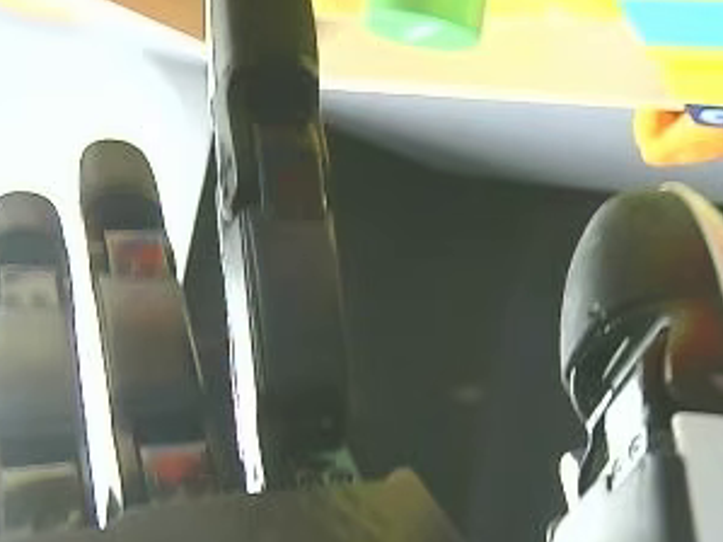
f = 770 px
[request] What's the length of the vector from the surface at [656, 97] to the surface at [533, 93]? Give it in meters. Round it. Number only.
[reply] 0.04
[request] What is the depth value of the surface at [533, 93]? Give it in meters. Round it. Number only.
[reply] 0.27
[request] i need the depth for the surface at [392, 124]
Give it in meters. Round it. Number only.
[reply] 0.60
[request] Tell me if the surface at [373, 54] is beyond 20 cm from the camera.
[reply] Yes.
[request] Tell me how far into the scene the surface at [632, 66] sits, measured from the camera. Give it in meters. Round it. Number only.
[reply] 0.25
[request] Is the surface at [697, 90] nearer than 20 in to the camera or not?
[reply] Yes.
